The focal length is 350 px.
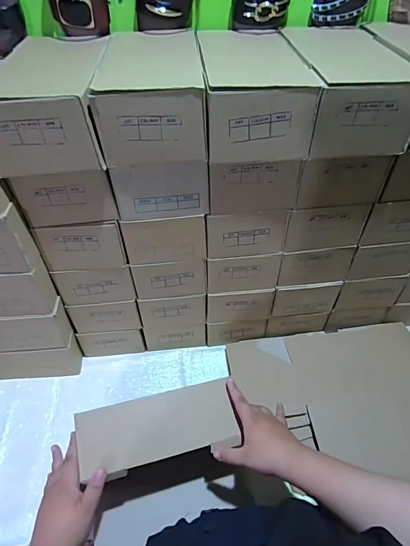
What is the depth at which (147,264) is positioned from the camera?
63.3 centimetres

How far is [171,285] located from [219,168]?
0.848 ft

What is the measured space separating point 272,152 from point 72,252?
0.364m

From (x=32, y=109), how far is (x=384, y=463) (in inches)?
30.51

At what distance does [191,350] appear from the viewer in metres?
0.851

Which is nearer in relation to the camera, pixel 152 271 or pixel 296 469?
pixel 296 469

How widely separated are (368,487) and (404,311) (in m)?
0.496

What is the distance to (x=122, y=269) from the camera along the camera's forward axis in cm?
63.6

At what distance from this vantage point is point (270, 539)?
320 millimetres

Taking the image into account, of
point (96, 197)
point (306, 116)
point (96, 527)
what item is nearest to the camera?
point (306, 116)

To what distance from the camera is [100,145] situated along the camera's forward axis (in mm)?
457

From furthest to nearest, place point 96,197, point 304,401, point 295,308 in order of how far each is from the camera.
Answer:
1. point 295,308
2. point 304,401
3. point 96,197

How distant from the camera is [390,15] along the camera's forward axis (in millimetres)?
632

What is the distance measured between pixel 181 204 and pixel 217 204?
0.186 ft

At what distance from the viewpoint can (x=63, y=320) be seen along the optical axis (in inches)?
27.27

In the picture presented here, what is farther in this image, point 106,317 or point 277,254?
point 106,317

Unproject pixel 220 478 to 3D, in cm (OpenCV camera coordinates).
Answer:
(2.9, 38.0, 64.2)

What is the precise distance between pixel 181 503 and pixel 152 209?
0.515m

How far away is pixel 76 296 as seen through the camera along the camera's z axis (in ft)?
2.199

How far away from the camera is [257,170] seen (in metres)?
0.515

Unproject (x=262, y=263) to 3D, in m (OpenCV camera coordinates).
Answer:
(0.110, -0.018, 0.662)

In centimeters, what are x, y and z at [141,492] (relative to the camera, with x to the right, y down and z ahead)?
(-11.6, 39.8, 63.1)
